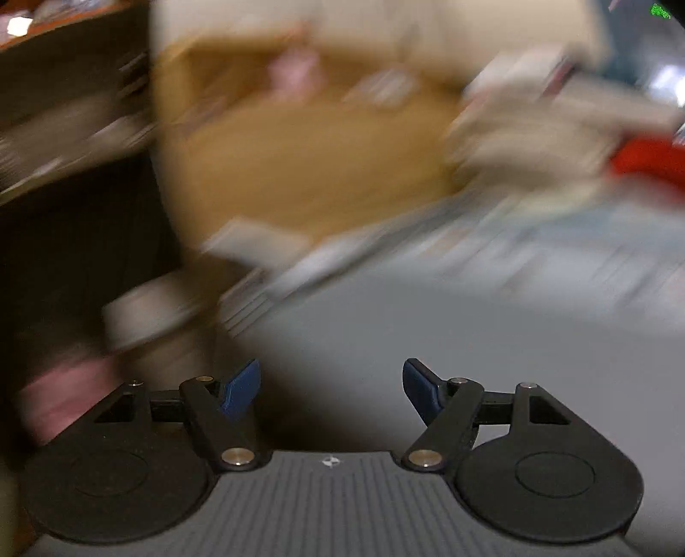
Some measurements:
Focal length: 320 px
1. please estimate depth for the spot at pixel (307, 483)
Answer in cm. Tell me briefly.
The spot at pixel (307, 483) sits 5.3 centimetres from the camera.
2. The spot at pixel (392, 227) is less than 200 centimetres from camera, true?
yes
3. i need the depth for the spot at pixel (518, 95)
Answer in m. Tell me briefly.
From the viewpoint of this photo, the spot at pixel (518, 95) is 0.784 metres away.
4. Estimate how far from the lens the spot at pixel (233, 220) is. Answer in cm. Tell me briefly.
Along the camera's viewing axis, the spot at pixel (233, 220) is 64.8 centimetres out.
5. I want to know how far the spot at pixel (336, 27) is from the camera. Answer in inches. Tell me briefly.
Measured from the camera, the spot at pixel (336, 27) is 30.2 inches away.
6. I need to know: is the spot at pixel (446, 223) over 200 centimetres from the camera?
no
